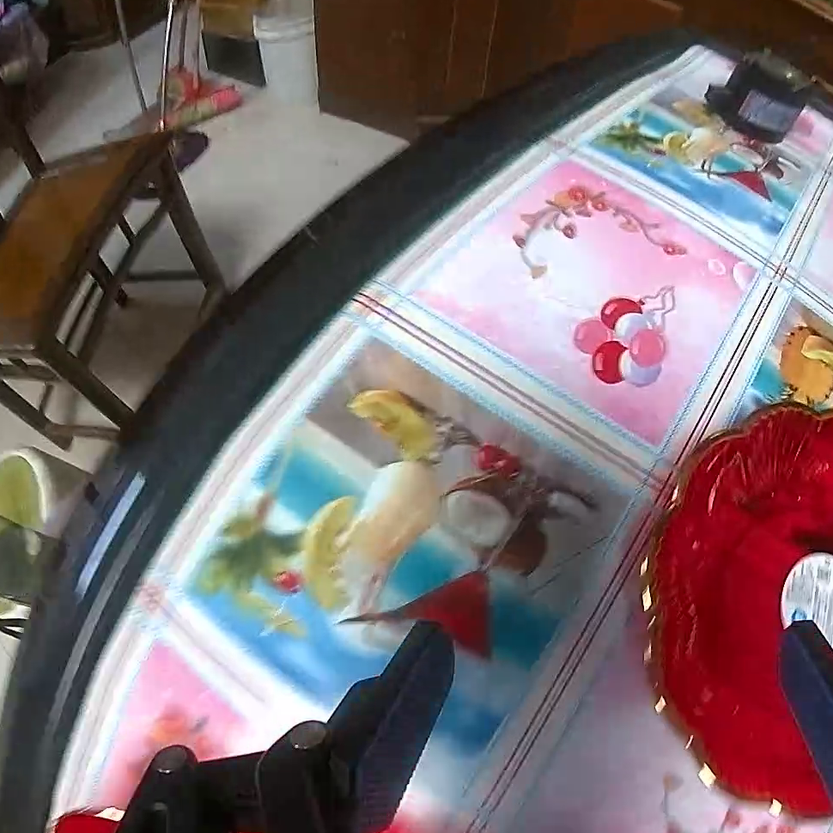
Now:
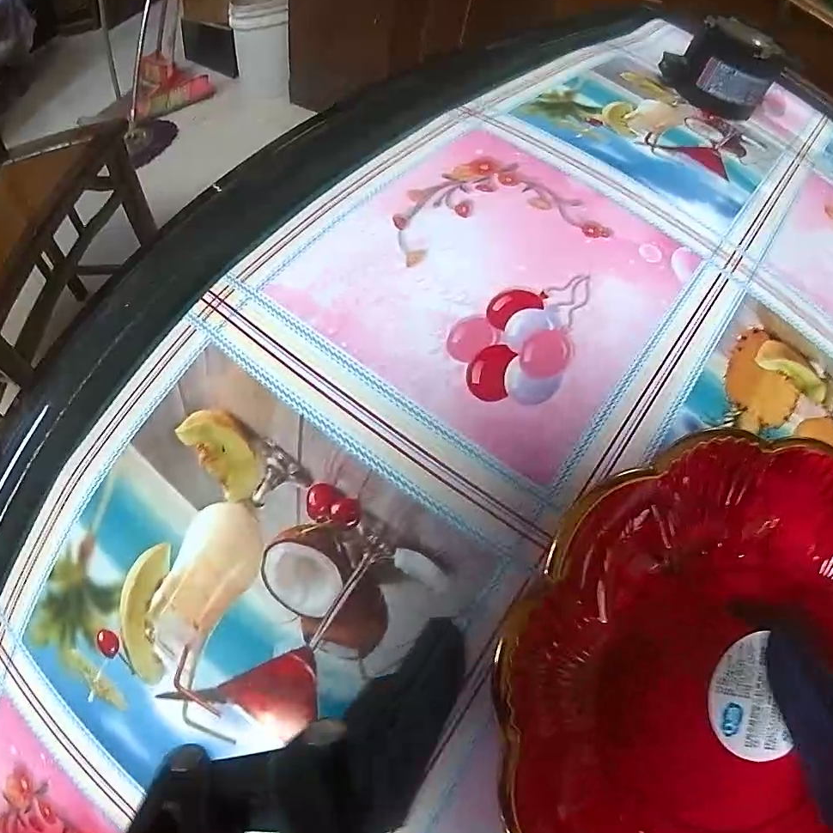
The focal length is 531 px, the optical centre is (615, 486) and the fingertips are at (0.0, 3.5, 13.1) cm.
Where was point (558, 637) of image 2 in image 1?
[677, 556]
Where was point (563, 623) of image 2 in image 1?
[681, 546]
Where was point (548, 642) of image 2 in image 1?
[672, 560]
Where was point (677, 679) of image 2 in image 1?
[758, 587]
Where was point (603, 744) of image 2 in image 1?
[709, 635]
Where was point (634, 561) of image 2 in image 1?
[722, 500]
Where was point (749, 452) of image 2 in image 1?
[802, 420]
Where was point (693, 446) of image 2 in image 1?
[761, 417]
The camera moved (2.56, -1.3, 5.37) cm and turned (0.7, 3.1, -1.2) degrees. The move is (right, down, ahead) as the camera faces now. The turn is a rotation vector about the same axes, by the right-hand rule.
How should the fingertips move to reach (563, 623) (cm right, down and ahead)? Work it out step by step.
In image 1: (681, 546)
Lens distortion: small
Corrected for the turn = (681, 546) rotated by (-0.7, -3.1, 1.2) degrees = (651, 553)
Shift in x = 651 − 563 = 88 px
Pixels from centre = 651 − 615 = 36 px
Depth = (focal length × move right − pixels from centre × move ahead) / shift = (531 × 2.56 − 36 × 5.37) / 88 = (1359.36 − 193.32) / 88 = 1166.04 / 88 = 13.3 cm
Right of the camera = (x − centre x) × depth / focal length = (563 − 615) × 13.3 / 531 = -1.3 cm
Down from the camera = (y − centre y) × depth / focal length = (623 − 486) × 13.3 / 531 = 3.4 cm
From the fingertips = (right, down, depth) − fingertips = (-1.3, 3.4, 13.3) − (0.0, 3.5, 13.1) = (-1.3, -0.1, 0.2) cm
Between the fingers? yes
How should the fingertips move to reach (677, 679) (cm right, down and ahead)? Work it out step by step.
In image 1: (758, 587)
Lens distortion: small
Corrected for the turn = (758, 587) rotated by (-0.7, -3.1, 1.2) degrees = (726, 595)
Shift in y = 595 − 679 = -84 px
Pixels from centre = 595 − 486 = 109 px
Depth = (focal length × move down − pixels from centre × move ahead) / shift = (531 × (-1.3) − 109 × 5.37) / (-84) = (-690.3 − 585.33) / (-84) = -1275.63 / (-84) = 15.2 cm
Right of the camera ≈ 1.9 cm
Down from the camera ≈ 5.8 cm
From the fingertips = (right, down, depth) − fingertips = (1.9, 5.8, 15.2) − (0.0, 3.5, 13.1) = (1.9, 2.3, 2.1) cm
Between the fingers? no
